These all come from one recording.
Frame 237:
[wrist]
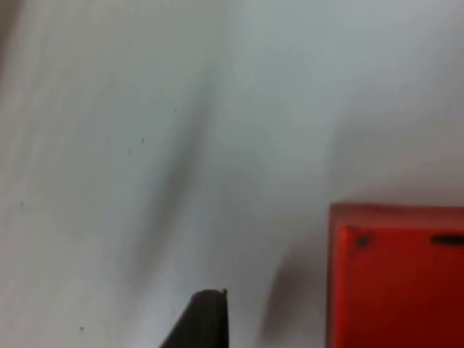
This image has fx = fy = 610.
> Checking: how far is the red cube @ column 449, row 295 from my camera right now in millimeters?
88
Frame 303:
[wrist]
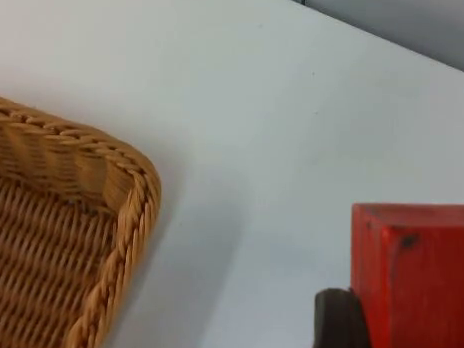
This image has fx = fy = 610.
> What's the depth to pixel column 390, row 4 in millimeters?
465
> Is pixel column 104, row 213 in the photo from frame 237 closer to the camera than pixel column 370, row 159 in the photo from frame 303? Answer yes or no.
Yes.
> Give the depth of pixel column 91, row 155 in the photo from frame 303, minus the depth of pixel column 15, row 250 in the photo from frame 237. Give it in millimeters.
215
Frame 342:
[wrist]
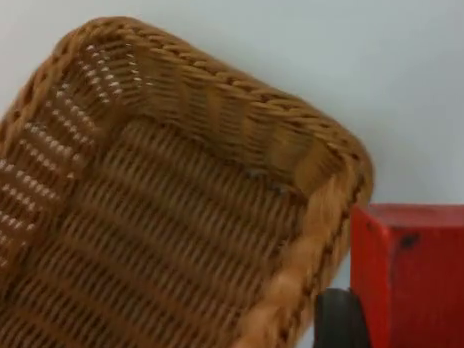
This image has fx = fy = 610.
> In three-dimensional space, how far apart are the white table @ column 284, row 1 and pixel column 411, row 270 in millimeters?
361
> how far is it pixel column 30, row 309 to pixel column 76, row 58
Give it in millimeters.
149
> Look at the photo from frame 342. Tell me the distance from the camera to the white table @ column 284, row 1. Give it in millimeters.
423
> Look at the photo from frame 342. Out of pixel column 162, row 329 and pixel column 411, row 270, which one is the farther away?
pixel column 162, row 329
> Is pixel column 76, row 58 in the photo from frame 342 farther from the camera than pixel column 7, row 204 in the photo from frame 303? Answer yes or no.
No.
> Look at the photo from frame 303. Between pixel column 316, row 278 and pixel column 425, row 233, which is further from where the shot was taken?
pixel column 316, row 278
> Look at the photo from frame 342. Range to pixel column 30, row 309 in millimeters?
364
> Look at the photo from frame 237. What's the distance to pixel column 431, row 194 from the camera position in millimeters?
136
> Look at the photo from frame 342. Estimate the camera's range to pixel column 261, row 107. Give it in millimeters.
330
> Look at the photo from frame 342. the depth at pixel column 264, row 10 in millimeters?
423
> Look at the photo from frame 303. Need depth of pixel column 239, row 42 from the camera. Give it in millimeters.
455
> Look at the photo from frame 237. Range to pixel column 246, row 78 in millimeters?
142
